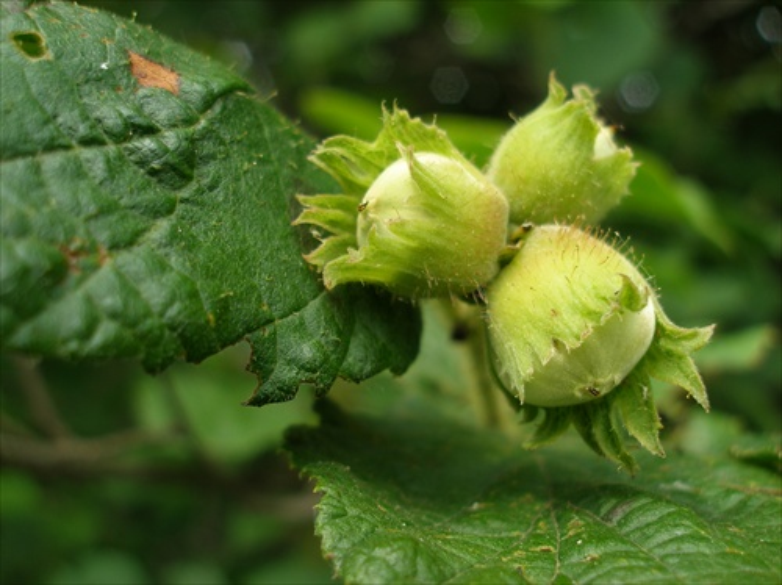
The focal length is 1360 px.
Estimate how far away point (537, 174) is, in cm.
16.5
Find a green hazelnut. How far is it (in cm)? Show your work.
Position in the image: (407, 215)
Opposite edges: (315, 158), (502, 249)
Size in the image = √((502 − 315)² + (249 − 158)²) = 208 px
True size ≈ 2.4 cm
Depth = focal length × true size / size in the image = 1360 × 2.4 / 208 = 15.7 cm
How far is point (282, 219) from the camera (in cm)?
15.7
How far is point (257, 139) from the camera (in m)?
0.160
